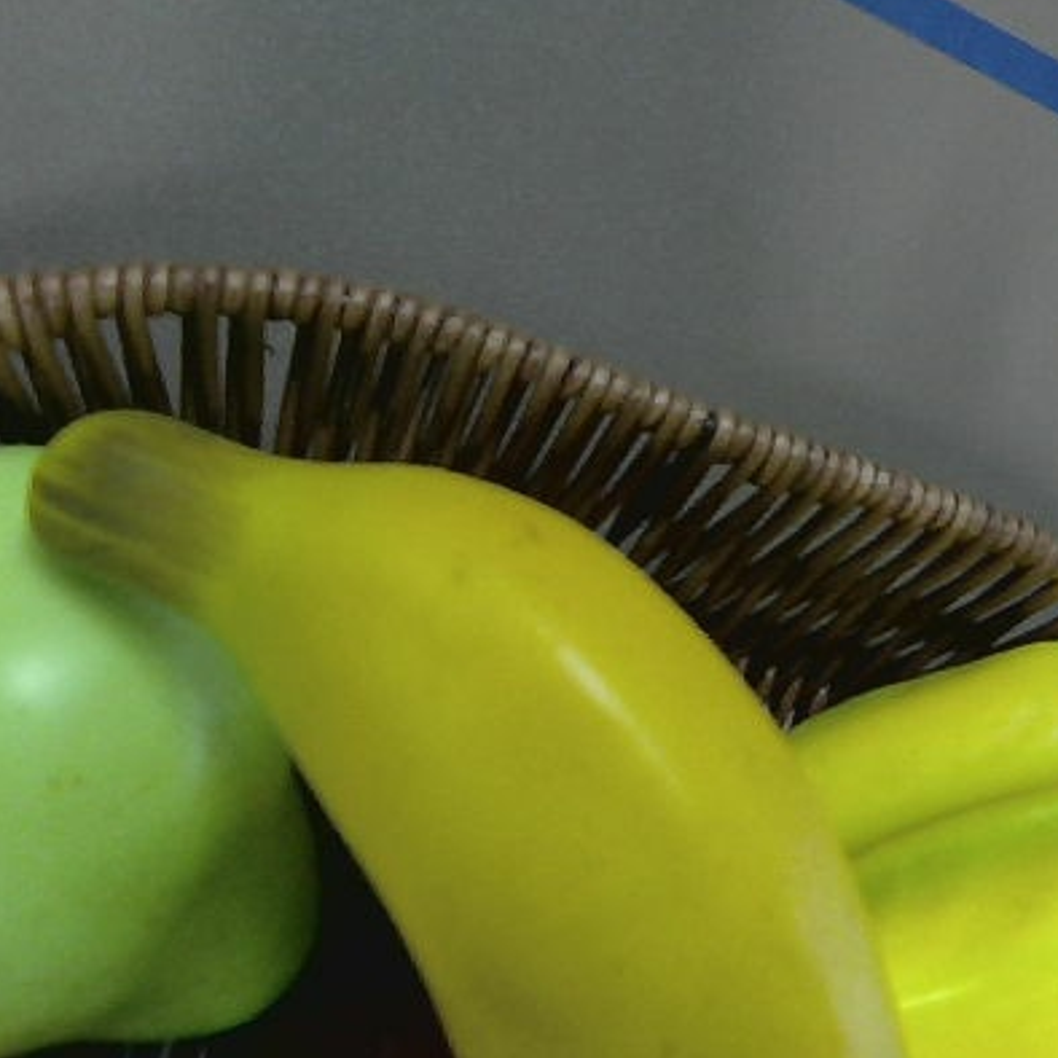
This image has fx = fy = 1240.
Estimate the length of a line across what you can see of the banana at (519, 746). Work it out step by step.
True size ~ 3.6 cm
Edges: (363, 866), (688, 619)
Apparent size = sqrt((688 - 363)**2 + (866 - 619)**2) = 408 px
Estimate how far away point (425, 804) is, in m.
0.103
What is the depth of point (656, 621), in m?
0.110
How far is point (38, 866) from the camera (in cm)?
13.0
